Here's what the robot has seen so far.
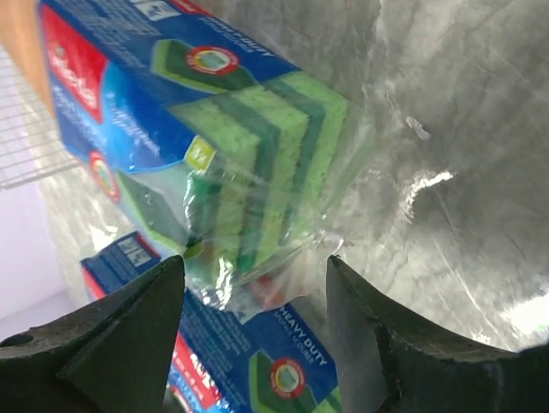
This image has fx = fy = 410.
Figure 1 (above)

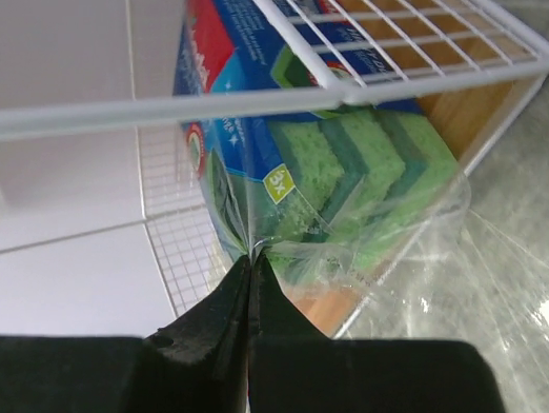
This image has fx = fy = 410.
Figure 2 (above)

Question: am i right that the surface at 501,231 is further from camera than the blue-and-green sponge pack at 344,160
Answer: Yes

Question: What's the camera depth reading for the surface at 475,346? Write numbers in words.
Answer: Seventeen centimetres

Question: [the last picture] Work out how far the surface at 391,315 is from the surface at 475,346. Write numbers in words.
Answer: Five centimetres

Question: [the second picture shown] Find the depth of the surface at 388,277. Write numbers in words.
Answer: Twenty-two centimetres

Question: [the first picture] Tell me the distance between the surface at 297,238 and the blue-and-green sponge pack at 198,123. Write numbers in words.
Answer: Seven centimetres

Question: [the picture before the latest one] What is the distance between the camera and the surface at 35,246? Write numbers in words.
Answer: Seventy-four centimetres

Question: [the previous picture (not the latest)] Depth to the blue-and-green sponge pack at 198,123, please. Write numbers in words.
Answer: Twelve centimetres

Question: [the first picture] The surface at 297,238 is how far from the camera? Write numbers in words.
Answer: Eighteen centimetres

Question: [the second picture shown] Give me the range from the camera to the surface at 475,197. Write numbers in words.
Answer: Sixteen centimetres

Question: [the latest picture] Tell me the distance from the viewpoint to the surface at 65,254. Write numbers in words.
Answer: Forty-one centimetres

